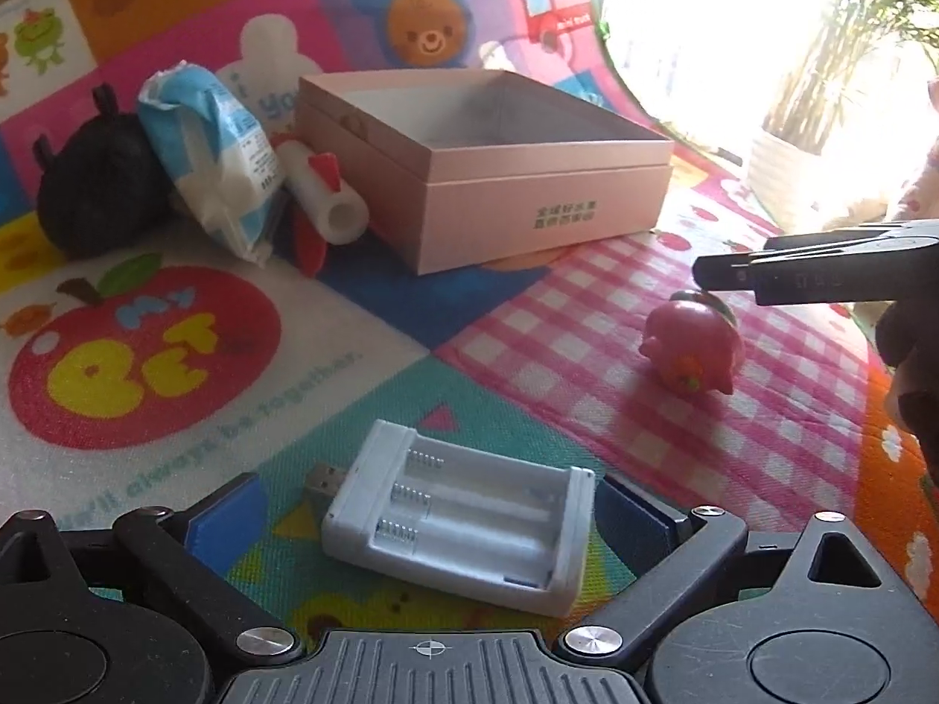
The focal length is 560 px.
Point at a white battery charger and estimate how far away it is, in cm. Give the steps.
Position in the image: (461, 527)
Edges: (337, 488), (586, 548)
Size in pixels = sqrt((586 - 337)^2 + (548 - 488)^2) = 256 px
Real size ≈ 7.6 cm
Distance = focal length * real size / size in pixels = 560 * 7.6 / 256 = 16.6 cm
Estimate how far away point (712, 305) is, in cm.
23.0
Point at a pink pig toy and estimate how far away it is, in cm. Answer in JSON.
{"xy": [693, 350], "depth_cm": 21.9}
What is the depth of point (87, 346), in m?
0.22
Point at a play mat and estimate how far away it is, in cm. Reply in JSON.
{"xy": [353, 367], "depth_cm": 23.1}
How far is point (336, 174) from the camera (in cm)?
27.1
